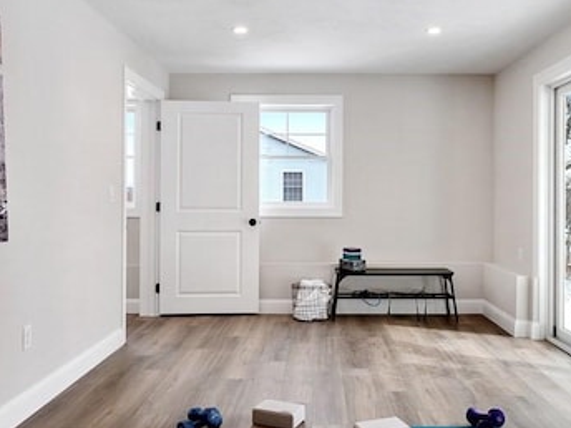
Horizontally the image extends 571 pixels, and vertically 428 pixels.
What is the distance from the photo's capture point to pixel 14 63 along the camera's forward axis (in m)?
2.77

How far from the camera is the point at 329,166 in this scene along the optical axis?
18.2 ft

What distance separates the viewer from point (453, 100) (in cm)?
546

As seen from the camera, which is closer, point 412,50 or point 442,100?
point 412,50

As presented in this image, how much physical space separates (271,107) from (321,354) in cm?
265

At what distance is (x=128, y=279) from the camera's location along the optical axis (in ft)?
18.0

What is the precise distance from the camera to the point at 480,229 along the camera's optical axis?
548 centimetres

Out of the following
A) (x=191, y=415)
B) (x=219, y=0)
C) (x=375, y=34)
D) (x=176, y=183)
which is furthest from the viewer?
(x=176, y=183)

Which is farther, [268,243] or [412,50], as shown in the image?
[268,243]

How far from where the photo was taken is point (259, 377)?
3528 mm

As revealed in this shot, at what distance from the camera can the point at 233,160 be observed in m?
5.26

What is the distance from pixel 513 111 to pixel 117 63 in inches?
136

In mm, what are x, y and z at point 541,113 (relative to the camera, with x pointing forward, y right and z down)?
(4326, 2108, -825)

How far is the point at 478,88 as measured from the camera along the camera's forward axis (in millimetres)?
5444

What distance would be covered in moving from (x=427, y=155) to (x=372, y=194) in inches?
27.5

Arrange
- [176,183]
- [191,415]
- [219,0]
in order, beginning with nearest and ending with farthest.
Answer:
[191,415] → [219,0] → [176,183]

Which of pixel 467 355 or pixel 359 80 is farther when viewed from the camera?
pixel 359 80

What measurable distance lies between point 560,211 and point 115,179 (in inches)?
137

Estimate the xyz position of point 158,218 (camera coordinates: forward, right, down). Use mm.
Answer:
(5258, -1201, 36)

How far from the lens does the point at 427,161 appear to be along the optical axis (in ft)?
18.0

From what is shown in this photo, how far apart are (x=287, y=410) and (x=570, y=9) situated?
306 cm

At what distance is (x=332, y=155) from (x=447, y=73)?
142 cm

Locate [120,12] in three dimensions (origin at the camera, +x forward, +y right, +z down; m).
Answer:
(3.75, -1.12, -1.38)
